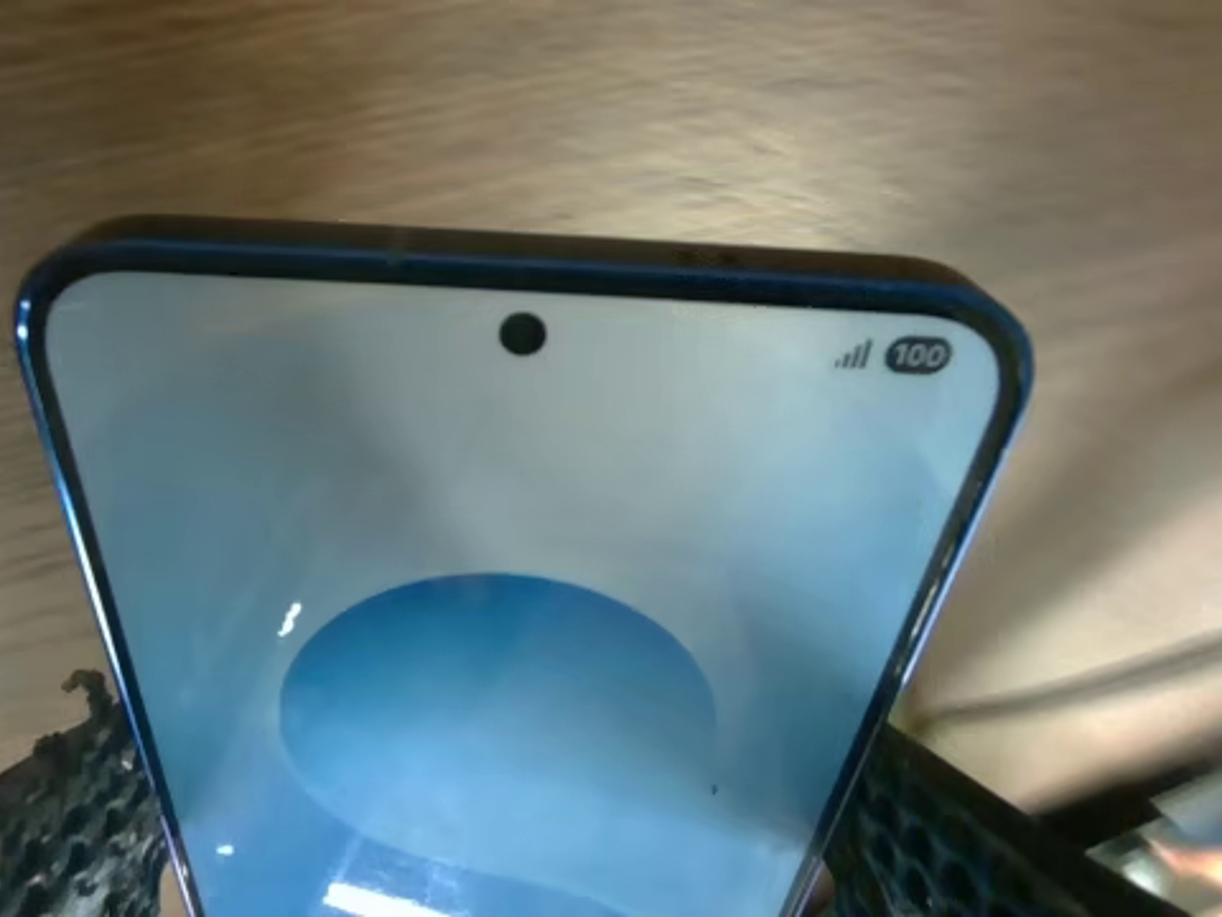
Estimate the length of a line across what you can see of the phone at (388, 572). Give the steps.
Physical size ≈ 7.9 cm
Opposite edges: (81, 562), (944, 592)
Size in pixels = √((944 - 81)² + (592 - 562)²) = 864 px
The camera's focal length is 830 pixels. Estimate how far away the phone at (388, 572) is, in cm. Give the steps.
Depth = focal length × physical size / size in pixels = 830 × 7.9 / 864 = 7.6 cm
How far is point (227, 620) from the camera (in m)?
0.078
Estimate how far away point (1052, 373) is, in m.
0.164
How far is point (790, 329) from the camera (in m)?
0.062
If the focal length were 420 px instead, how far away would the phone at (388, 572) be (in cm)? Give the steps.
Depth = focal length × physical size / size in pixels = 420 × 7.9 / 864 = 3.8 cm
